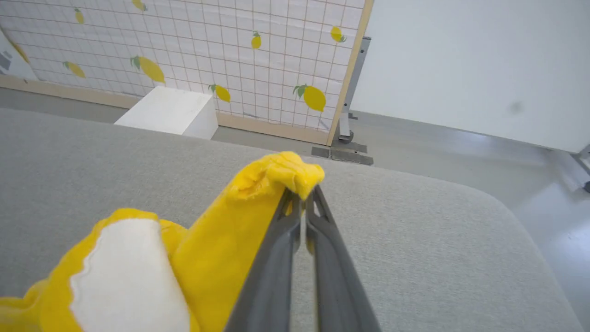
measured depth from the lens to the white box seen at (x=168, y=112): 29.0 in.
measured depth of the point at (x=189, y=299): 4.8 in.
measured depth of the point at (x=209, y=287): 4.8 in.
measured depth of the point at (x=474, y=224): 12.4 in.
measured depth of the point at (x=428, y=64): 30.3 in.
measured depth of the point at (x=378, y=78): 32.9 in.
